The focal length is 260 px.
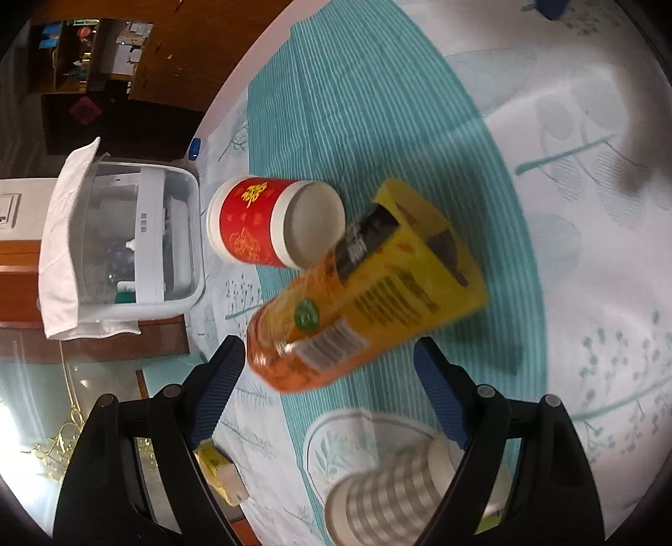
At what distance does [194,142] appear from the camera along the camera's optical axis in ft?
1.83

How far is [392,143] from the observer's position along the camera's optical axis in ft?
0.58

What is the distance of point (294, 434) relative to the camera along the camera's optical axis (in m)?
0.28

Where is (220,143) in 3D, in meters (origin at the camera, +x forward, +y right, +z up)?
(0.424, -0.208, 0.232)

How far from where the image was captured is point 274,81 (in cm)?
29.5

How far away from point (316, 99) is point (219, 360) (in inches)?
10.10

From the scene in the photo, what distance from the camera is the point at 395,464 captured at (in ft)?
0.44

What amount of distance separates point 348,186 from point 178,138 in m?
3.31

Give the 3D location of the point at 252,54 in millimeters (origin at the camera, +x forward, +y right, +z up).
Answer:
(360, -149, 407)

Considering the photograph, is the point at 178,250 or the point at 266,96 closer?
the point at 266,96

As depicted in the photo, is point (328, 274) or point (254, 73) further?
point (254, 73)

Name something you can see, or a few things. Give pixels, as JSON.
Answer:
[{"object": "tipped transparent orange-labelled plastic cup", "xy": [366, 294]}]

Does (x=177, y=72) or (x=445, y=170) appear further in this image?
(x=177, y=72)

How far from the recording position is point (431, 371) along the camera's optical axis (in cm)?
9.3

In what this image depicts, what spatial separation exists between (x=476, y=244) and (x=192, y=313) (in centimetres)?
61.3

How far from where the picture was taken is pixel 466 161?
0.14 m

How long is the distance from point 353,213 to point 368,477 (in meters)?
0.21

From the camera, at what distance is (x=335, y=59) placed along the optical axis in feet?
0.69
